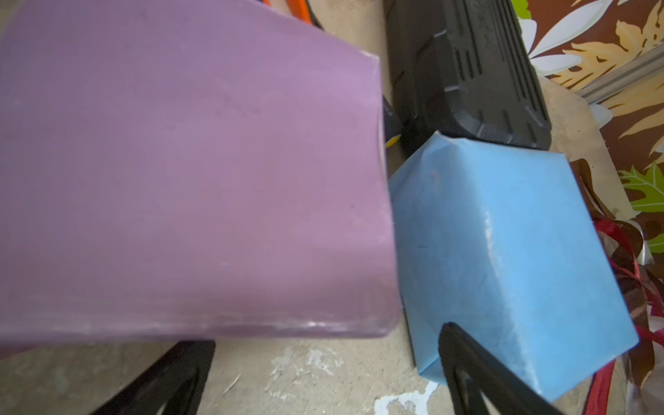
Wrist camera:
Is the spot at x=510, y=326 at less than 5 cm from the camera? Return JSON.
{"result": false}
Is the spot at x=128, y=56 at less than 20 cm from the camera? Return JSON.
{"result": true}
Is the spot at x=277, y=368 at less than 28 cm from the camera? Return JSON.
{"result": true}
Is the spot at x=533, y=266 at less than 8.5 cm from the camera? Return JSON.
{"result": false}
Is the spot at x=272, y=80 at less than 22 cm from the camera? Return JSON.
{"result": true}
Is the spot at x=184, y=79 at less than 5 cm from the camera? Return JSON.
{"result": false}
